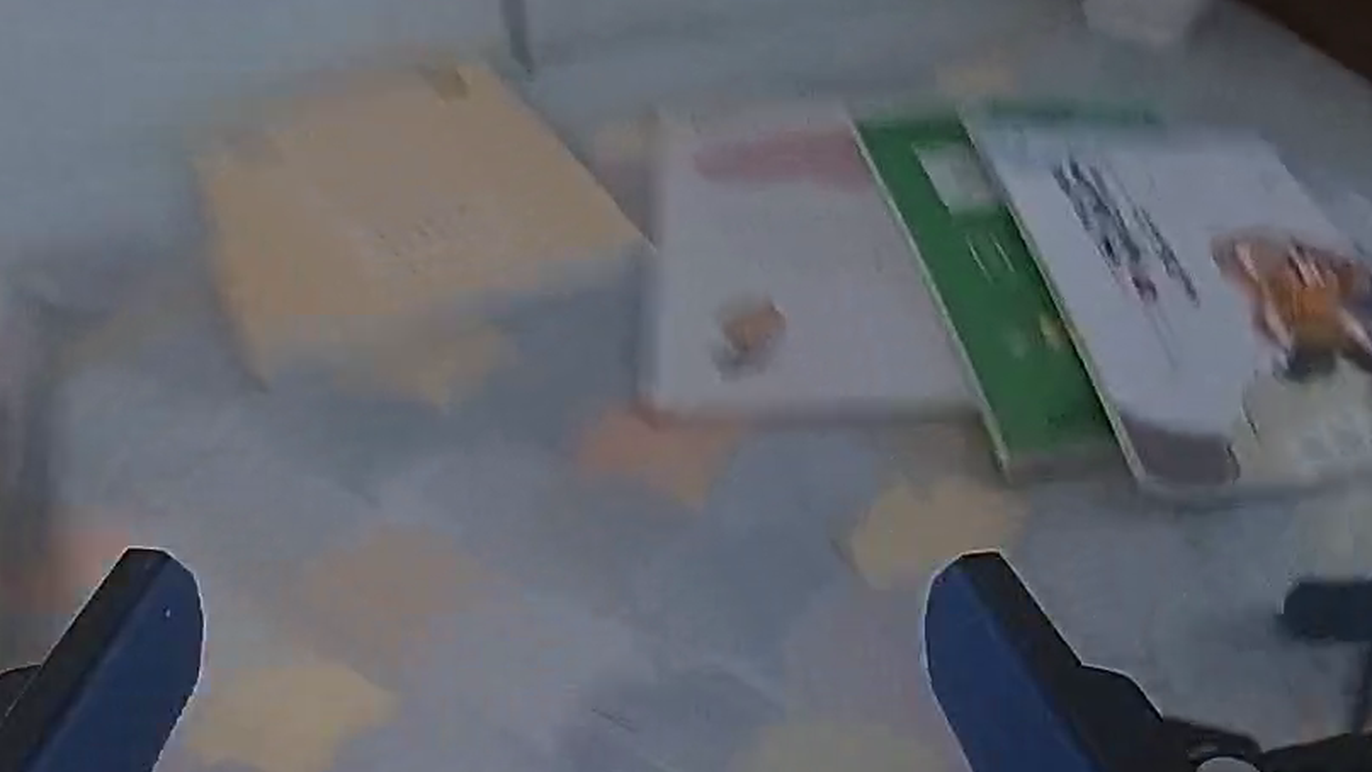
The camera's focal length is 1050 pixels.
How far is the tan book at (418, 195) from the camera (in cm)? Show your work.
Real size: about 16.9 cm
Edges: (212, 259), (566, 150)
Size in the image = sqrt((566 - 212)^2 + (259 - 150)^2) = 370 px
Depth = focal length * real size / size in the image = 1050 * 16.9 / 370 = 48.0 cm
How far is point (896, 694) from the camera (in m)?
0.243
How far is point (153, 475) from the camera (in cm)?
33.5
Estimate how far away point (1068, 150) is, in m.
0.422
